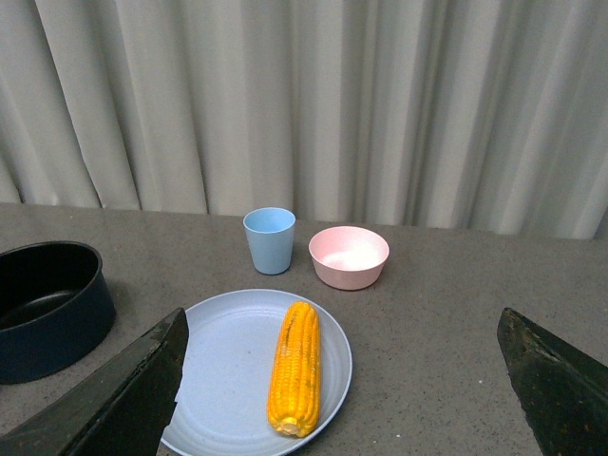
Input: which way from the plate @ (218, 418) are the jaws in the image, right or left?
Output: right
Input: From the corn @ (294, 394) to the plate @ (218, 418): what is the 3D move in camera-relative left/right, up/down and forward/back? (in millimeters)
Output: left 75 mm, down 34 mm, forward 24 mm
